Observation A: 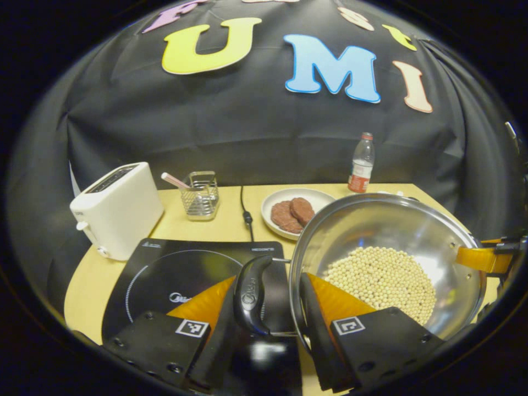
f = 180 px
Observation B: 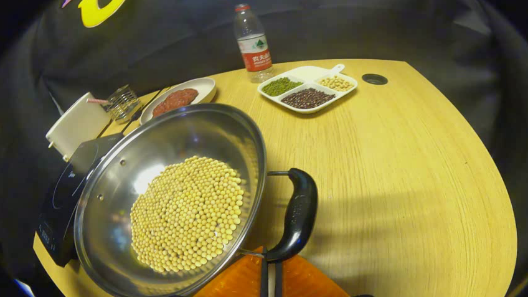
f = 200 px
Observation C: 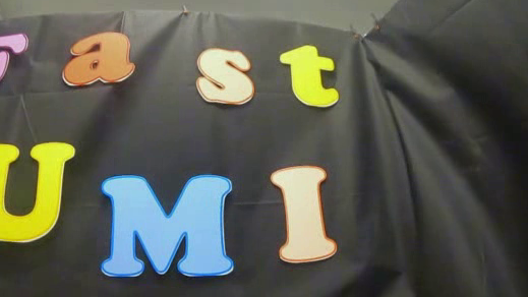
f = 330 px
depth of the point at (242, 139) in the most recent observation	0.971 meters
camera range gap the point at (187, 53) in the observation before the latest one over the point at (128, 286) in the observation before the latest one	0.401 meters
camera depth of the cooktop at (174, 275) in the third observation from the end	0.222 meters
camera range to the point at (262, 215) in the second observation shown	0.201 meters
